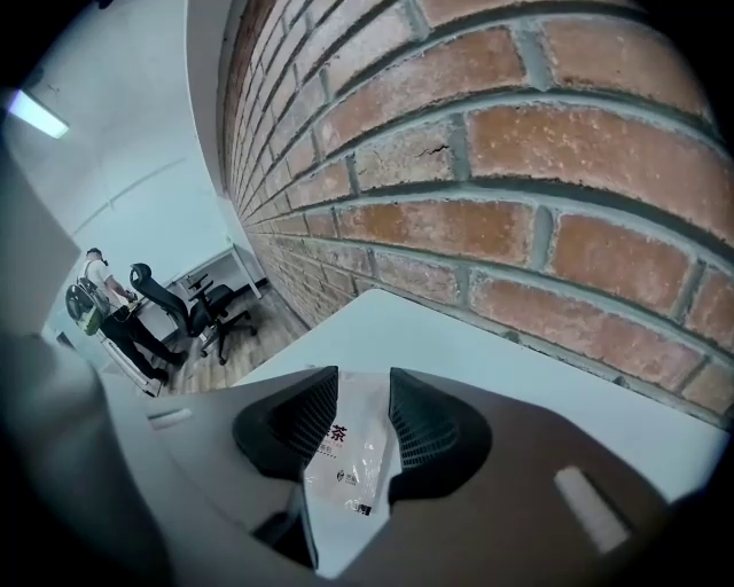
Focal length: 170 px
The surface at (411, 292) to the surface at (354, 411), how far?
(A) 22.0 cm
(B) 33.9 cm
(C) 52.0 cm
(D) 14.3 cm
(D) 14.3 cm
What is the distance between the camera and the surface at (411, 292)?
(A) 38.4 cm
(B) 11.3 cm
(C) 20.8 cm
(D) 6.1 cm
(C) 20.8 cm
Need the closer of the surface at (369, 286) and the surface at (297, 351) to the camera.
(A) the surface at (369, 286)
(B) the surface at (297, 351)
(B) the surface at (297, 351)
Compute the depth of the surface at (314, 162) in camera coordinates.
(A) 37.6 cm
(B) 66.8 cm
(C) 21.1 cm
(D) 118.9 cm
(C) 21.1 cm
